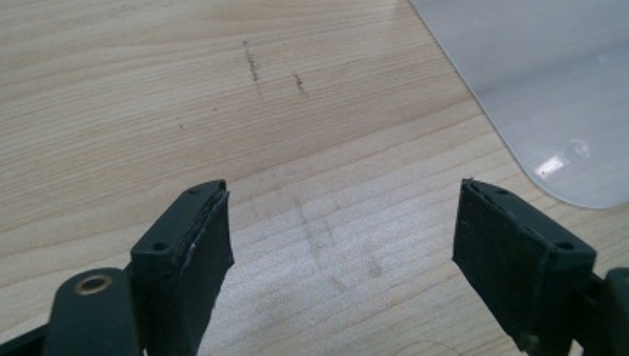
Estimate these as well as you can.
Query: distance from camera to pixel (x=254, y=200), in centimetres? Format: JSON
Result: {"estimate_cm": 16.9}
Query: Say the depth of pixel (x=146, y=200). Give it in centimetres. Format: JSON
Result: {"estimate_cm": 16.9}
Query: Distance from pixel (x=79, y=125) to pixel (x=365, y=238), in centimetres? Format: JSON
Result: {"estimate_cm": 15.3}
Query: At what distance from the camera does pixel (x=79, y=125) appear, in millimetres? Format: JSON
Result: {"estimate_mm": 187}
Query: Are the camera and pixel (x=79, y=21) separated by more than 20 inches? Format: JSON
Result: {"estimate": false}
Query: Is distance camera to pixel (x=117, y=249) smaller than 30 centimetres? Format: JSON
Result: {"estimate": true}
